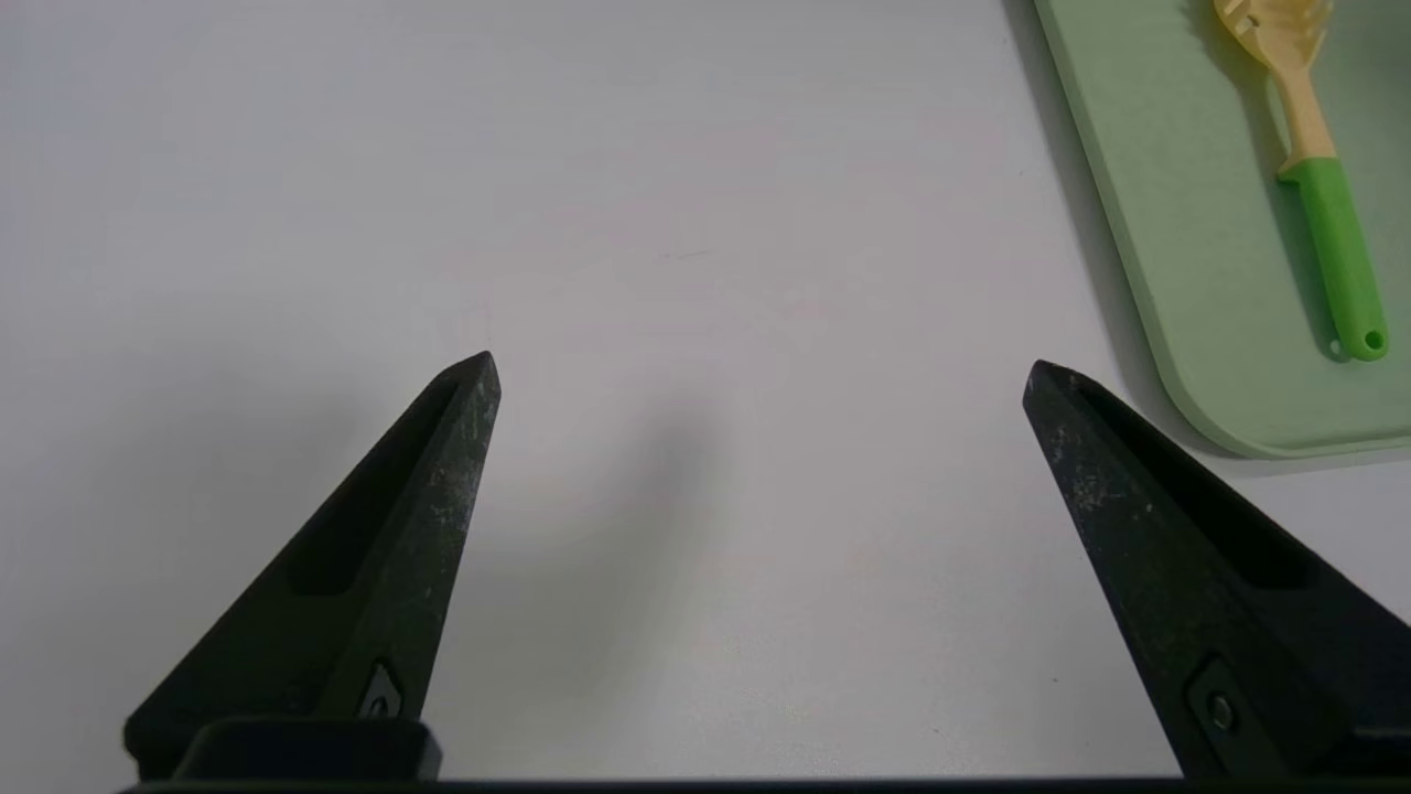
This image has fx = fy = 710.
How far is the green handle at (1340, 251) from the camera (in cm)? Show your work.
Actual size ≈ 7.6 cm
Edges: (1306, 159), (1379, 358)
Size in the image = √((1379 - 1306)² + (358 - 159)²) = 212 px
Depth = focal length · actual size / size in the image = 710 · 7.6 / 212 = 25.5 cm
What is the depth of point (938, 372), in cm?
23.3
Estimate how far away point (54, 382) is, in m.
0.211
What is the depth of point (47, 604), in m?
0.191
